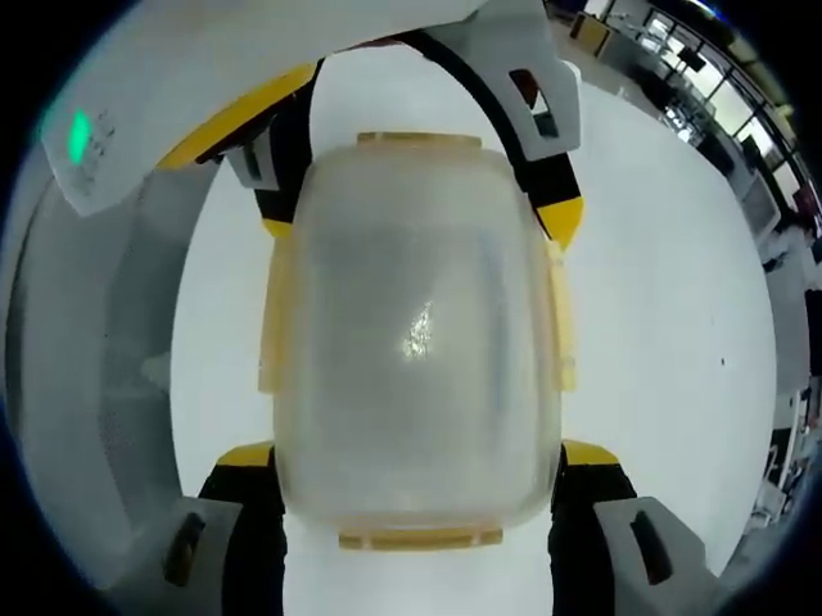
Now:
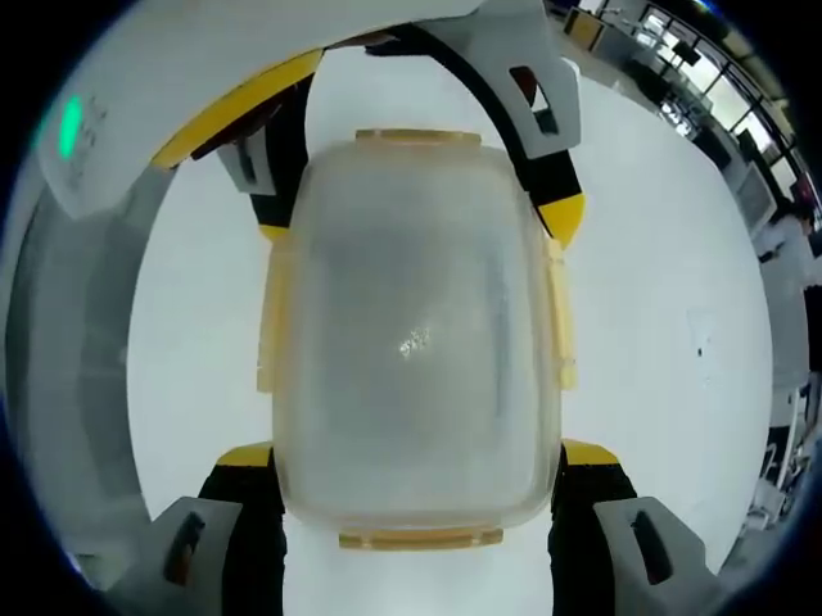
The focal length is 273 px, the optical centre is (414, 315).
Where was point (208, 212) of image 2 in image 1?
hidden
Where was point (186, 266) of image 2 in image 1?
[256, 275]
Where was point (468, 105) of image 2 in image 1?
hidden
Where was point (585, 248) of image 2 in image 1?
[647, 274]
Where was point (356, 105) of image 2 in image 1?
[439, 114]
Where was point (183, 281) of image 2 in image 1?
[252, 294]
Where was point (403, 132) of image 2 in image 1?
moved
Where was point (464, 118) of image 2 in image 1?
hidden
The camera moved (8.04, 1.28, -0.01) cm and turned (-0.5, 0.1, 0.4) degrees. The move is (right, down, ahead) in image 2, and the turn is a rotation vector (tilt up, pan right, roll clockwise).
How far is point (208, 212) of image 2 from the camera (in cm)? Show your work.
Match in image 1: hidden, so can't triangulate
Estimated depth ≈ 18.0 cm
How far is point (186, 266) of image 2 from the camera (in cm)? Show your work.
Match in image 1: (256, 275)
Lens distortion: too large to triangulate
Estimated depth ≈ 16.8 cm
